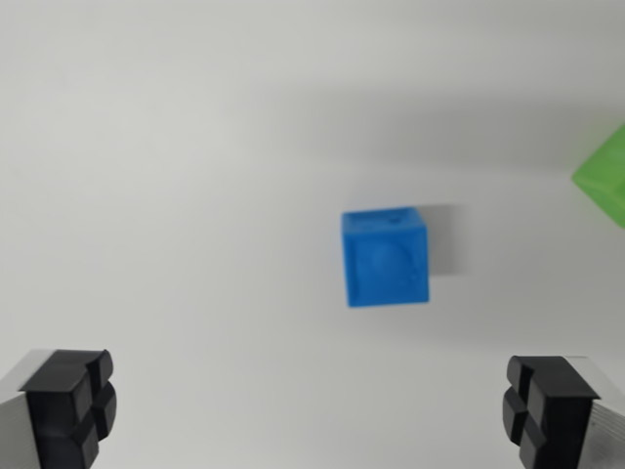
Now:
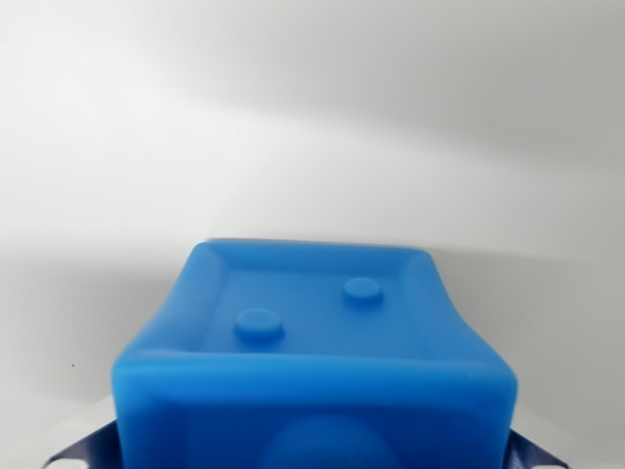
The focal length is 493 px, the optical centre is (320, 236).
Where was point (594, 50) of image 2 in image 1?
[452, 141]
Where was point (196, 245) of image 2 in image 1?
[343, 214]
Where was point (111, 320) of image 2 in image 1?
[317, 242]
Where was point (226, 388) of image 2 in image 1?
[367, 235]
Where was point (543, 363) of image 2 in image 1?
[458, 239]
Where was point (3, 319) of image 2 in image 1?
[283, 246]
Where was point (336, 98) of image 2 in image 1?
[379, 165]
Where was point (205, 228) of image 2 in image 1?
[344, 209]
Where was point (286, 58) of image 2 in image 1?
[364, 156]
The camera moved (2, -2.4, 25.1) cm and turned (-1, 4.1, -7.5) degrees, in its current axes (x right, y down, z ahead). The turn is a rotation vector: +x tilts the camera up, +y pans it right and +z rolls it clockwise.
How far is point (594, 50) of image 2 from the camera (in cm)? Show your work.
In image 1: (452, 141)
Lens distortion: small
With the camera's turn undone = (452, 141) rotated by (1, -4.1, 7.5) degrees = (427, 149)
Disparity in x = 427 - 594 = -167 px
Pixels from centre = 427 - 320 = 107 px
Depth = (focal length × move right - pixels from centre × move ahead) / disparity = (493 × 2 - 107 × 25.1) / (-167) = (986 - 2685.7) / (-167) = -1699.7 / (-167) = 10.2 cm
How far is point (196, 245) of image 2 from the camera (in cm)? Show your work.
In image 1: (343, 214)
Lens distortion: small
With the camera's turn undone = (343, 214) rotated by (1, -4.1, 7.5) degrees = (311, 206)
Disparity in x = 311 - 196 = 115 px
Pixels from centre = 311 - 320 = -9 px
Depth = (focal length × move right - pixels from centre × move ahead) / disparity = (493 × 2 - (-9) × 25.1) / 115 = (986 - (-225.9)) / 115 = 1211.9 / 115 = 10.5 cm
